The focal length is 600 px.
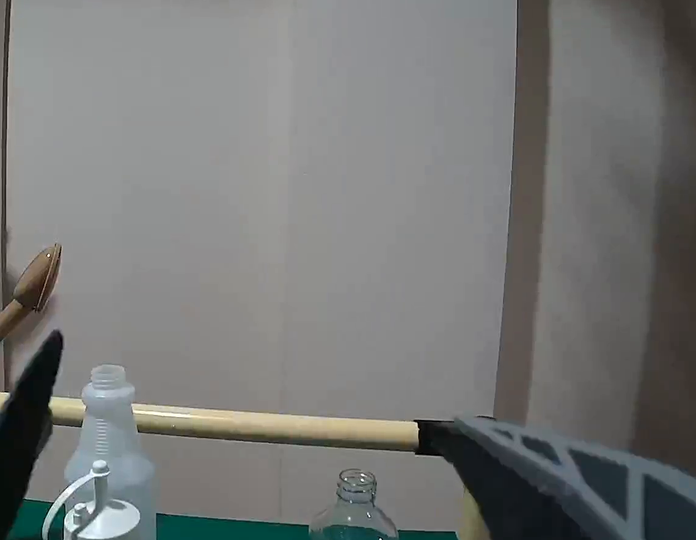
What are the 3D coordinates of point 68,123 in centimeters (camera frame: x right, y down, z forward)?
(-73.9, -39.4, 148.5)

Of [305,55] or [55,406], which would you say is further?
[305,55]

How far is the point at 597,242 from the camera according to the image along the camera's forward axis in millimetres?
1635

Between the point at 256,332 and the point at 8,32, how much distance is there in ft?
3.510

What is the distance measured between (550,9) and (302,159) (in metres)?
0.789

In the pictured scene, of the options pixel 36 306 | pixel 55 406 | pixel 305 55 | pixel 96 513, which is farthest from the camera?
pixel 305 55

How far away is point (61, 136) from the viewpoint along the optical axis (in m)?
1.488

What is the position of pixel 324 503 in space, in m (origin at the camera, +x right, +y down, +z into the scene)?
(-0.048, 0.578, 1.468)

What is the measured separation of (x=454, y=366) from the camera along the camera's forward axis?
144.6 centimetres

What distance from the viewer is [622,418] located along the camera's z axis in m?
1.696

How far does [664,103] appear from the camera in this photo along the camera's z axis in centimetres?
160.8

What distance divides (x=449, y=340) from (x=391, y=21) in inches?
29.40

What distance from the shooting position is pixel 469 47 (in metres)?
1.361

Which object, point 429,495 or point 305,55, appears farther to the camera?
point 429,495

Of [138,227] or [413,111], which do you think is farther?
[138,227]

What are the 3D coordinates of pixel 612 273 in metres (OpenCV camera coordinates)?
(0.711, 0.012, 1.647)

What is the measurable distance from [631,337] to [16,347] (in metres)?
1.697

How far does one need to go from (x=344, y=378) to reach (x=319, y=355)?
81 millimetres

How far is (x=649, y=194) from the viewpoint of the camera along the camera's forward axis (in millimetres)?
1631

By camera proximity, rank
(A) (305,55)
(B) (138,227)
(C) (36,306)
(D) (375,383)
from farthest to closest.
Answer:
(B) (138,227) → (D) (375,383) → (A) (305,55) → (C) (36,306)

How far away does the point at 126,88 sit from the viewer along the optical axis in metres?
1.486

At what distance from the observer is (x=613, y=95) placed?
1596 millimetres

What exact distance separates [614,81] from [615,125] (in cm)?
11.6
